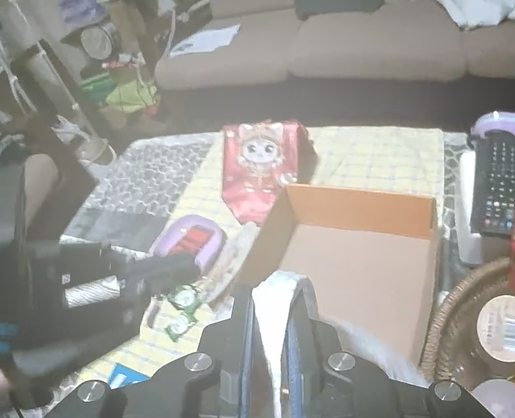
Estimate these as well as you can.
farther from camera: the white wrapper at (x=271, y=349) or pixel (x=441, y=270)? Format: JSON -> {"answer": "pixel (x=441, y=270)"}
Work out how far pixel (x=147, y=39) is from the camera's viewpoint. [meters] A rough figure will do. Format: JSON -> {"answer_m": 1.58}
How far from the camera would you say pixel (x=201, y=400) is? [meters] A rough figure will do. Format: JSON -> {"answer_m": 0.08}
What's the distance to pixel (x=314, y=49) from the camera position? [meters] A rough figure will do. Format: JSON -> {"answer_m": 1.07}
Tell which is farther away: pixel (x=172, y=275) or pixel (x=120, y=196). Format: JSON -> {"answer": "pixel (x=120, y=196)"}
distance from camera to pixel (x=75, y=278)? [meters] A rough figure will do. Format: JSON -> {"answer_m": 0.24}
